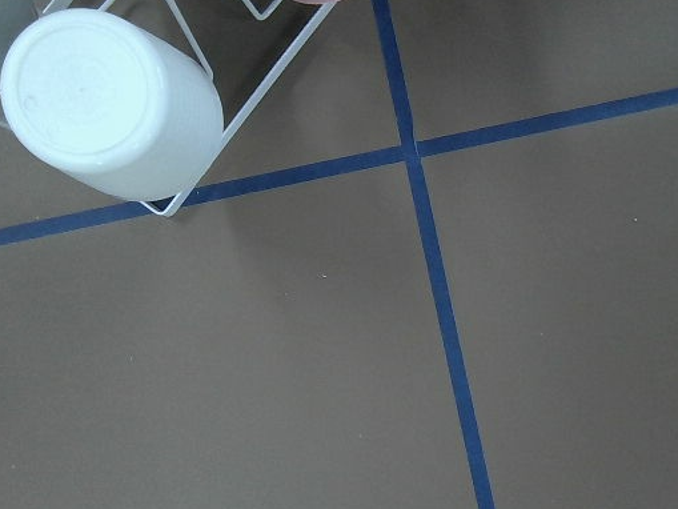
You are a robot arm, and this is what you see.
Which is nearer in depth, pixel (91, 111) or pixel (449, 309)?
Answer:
pixel (91, 111)
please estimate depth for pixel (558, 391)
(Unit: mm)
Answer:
375 mm
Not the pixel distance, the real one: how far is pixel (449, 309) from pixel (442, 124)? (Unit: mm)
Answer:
114 mm
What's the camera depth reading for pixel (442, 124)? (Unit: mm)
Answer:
380 mm
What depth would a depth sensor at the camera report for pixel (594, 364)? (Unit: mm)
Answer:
374 mm
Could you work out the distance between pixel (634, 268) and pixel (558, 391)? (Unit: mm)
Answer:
89 mm
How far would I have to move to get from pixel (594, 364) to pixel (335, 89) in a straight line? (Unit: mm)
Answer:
233 mm
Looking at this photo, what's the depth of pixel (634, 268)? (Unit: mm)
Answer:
373 mm
